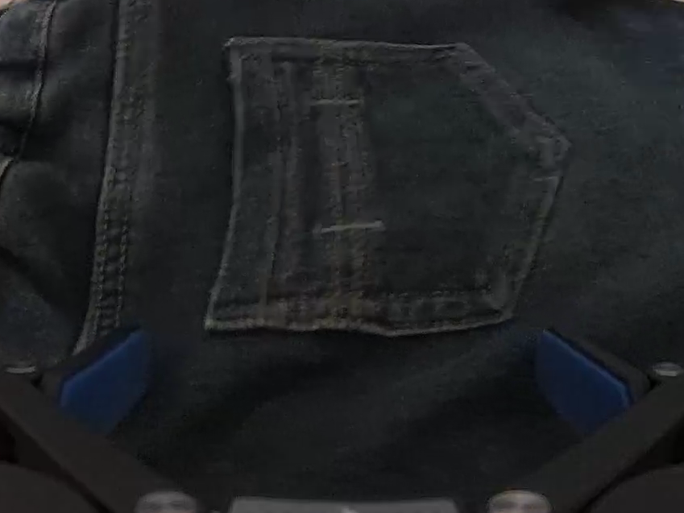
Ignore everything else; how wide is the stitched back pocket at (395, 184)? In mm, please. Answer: ~100 mm
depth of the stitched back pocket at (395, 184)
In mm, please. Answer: ~185 mm
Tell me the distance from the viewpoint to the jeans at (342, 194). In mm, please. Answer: ~182 mm
